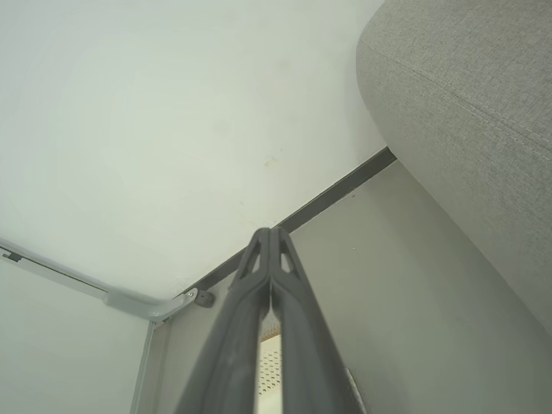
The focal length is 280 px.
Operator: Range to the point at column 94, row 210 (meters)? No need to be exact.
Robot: 0.69 meters.
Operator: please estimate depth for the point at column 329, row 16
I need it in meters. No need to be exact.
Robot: 0.49 meters.
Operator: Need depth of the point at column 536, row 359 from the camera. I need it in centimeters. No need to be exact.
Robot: 33 centimeters.
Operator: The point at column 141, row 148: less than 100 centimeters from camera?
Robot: Yes.
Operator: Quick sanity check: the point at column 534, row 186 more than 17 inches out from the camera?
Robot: No.
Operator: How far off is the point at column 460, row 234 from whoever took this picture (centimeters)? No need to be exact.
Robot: 48 centimeters.
